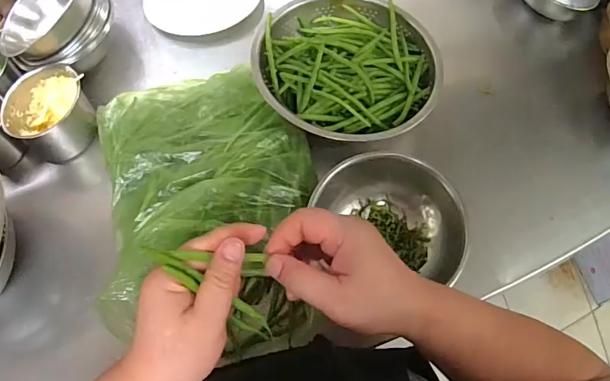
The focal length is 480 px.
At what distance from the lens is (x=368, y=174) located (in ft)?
1.768

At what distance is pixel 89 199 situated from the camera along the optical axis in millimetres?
641

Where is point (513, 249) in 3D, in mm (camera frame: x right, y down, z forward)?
(262, 68, 541)

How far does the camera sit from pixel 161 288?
31.1 cm

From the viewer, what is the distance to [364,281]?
0.330 metres

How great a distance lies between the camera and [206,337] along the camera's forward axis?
30.5cm

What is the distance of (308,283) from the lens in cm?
33.8

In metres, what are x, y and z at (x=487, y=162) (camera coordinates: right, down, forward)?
(0.244, -0.036, 0.590)

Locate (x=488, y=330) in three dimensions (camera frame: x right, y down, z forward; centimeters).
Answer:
(14.5, 10.1, 33.0)

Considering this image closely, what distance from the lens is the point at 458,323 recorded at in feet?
1.089

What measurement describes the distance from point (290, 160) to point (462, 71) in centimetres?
31.3

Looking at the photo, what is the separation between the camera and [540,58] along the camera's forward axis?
0.681 m

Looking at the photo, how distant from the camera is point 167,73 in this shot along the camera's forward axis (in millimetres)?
660
